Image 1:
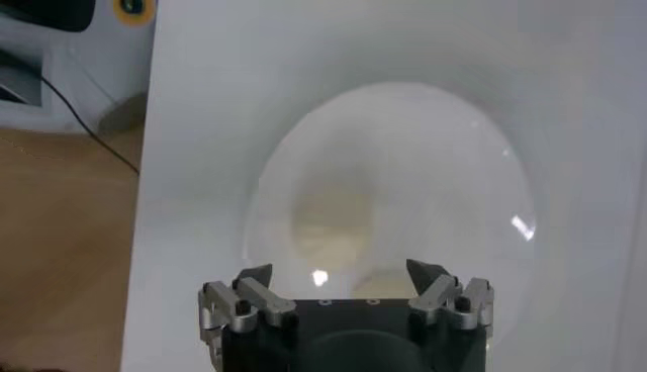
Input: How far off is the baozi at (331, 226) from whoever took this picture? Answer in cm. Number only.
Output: 33.7
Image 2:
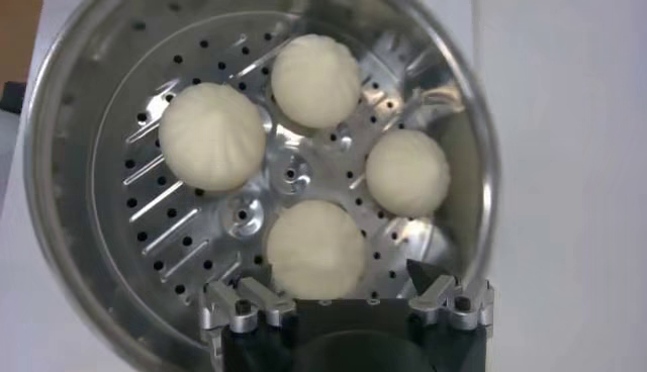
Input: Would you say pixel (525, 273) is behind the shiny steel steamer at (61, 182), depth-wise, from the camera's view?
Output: Yep.
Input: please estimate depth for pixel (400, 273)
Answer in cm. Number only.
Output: 28.6
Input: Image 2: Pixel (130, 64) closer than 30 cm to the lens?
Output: Yep.
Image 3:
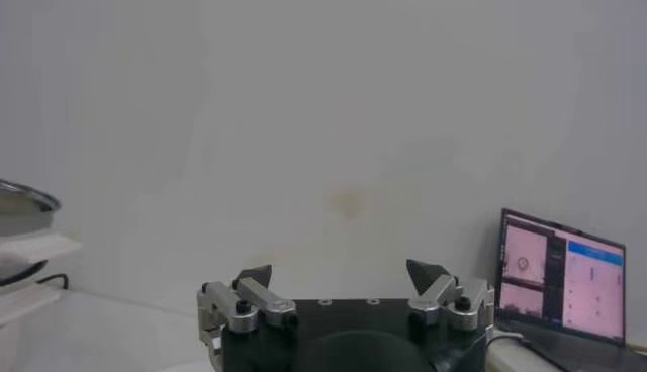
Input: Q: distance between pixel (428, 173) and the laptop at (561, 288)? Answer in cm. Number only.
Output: 40.9
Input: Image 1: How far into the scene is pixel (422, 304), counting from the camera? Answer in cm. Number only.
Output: 15.5
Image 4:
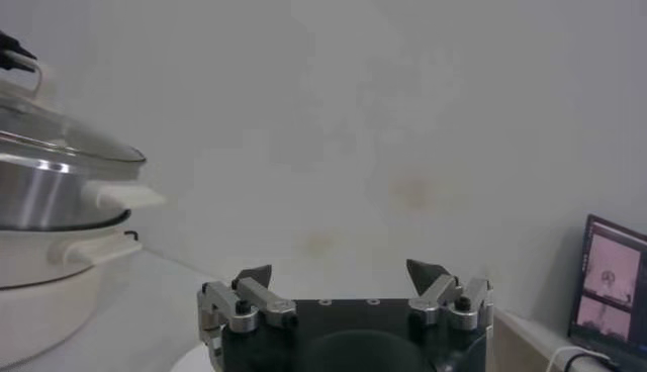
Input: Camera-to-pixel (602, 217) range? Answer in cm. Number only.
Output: 72.6
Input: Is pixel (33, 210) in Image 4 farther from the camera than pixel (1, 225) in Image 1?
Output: Nope.
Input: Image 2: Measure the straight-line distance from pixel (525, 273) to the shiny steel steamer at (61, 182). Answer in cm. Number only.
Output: 47.6
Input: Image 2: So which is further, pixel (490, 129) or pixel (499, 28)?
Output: pixel (499, 28)
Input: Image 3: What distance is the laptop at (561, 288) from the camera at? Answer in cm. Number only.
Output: 77.1
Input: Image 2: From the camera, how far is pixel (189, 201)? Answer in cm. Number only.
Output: 24.4
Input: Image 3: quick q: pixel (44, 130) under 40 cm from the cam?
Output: Nope.
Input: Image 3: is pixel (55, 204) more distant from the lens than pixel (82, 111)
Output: Nope.
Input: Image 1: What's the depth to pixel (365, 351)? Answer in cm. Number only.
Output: 12.6
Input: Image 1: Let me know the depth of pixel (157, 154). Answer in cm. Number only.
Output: 30.3
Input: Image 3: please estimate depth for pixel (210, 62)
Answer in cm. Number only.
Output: 70.2
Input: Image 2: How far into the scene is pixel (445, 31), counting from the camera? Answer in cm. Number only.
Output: 25.9
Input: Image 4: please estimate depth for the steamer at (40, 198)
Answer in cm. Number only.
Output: 28.6
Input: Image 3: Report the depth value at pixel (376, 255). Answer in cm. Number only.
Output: 76.7
